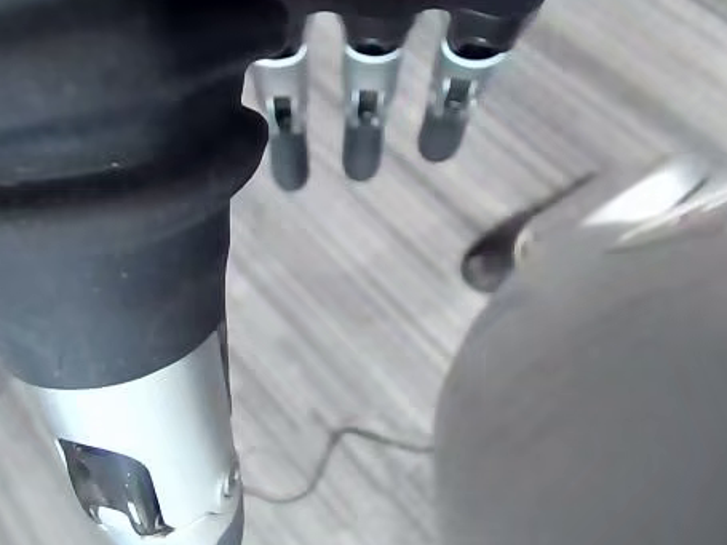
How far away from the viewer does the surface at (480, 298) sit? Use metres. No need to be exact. Depth: 0.60 metres.
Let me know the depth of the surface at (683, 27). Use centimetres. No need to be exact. It's 53 centimetres away.
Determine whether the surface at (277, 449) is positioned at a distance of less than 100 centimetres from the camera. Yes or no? yes
